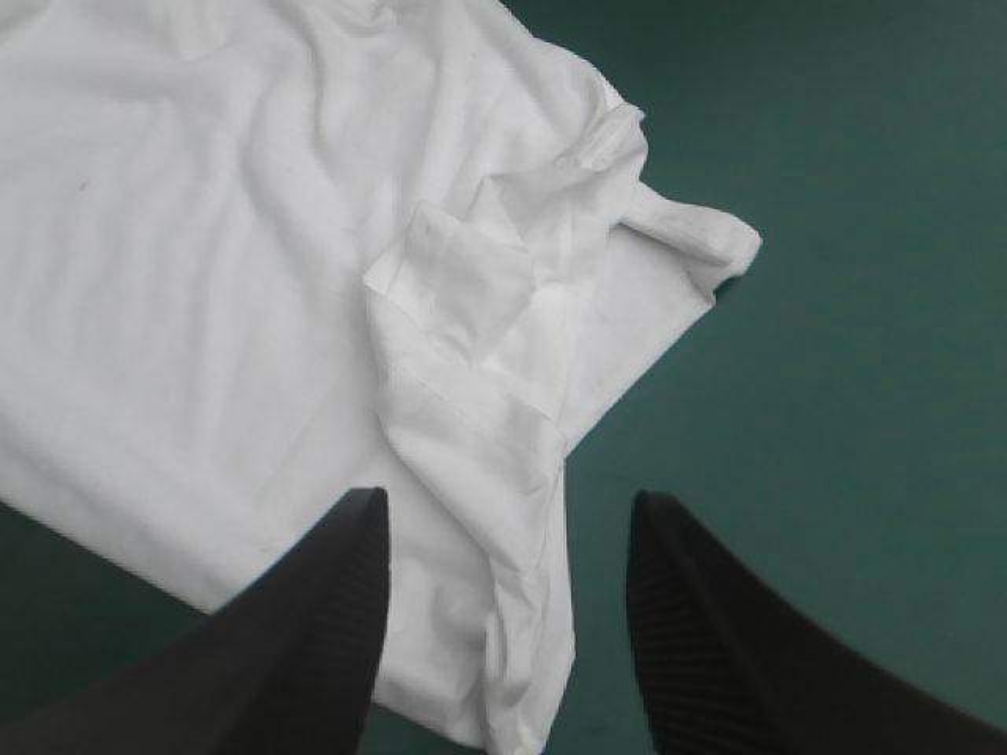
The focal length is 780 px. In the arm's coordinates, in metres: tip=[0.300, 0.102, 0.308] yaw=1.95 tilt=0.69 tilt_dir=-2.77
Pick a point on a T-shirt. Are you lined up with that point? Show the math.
T-shirt: pixel (331, 247)
Spot straight below the gripper: (496, 584)
Error right in the image ≈ -0.082 m
Error up in the image ≈ 0.156 m
Image right, in the arm's axes = (cos(yaw), sin(yaw)) = (cos(1.95), sin(1.95)) = (-0.370, 0.929)
Image up, in the arm's axes = (-sin(yaw), cos(yaw)) = (-0.929, -0.370)
Move = error right × image right + error up × image up = -0.082 × (-0.370, 0.929) + 0.156 × (-0.929, -0.370) = (-0.115, -0.134) m
Target = tip + move = (0.300, 0.102) + (-0.115, -0.134) = (0.185, -0.032) m
Length of the move = √((-0.115)² + (-0.134)²) = 0.177 m
Lined up (within 0.02 m)? 0.177 ≥ 0.02, so no
